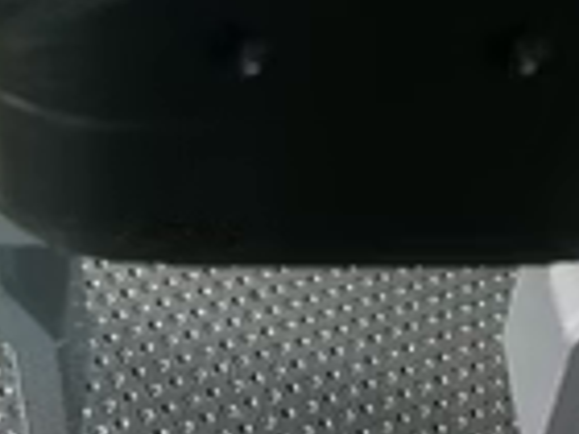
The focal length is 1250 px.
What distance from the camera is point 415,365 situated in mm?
703

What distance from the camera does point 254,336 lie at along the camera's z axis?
68.8cm

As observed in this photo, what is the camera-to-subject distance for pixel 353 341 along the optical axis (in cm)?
70.8

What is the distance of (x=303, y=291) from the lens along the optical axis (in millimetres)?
735

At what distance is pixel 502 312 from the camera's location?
0.769 metres

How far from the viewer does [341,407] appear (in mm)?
659

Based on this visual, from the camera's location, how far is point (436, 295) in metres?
0.764

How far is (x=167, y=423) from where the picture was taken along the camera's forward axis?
616 millimetres
